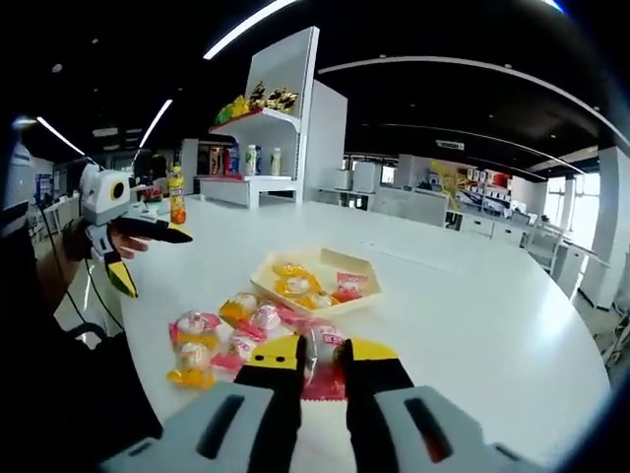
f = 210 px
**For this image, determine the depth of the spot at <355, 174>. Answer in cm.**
Roughly 263.7 centimetres

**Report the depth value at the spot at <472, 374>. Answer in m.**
Roughly 0.156 metres

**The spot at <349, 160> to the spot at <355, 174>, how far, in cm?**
Roughly 439.5 centimetres

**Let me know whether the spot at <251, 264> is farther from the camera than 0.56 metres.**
No

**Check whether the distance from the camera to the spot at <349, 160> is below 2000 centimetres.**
Yes

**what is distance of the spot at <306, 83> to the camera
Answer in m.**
Roughly 1.044 metres

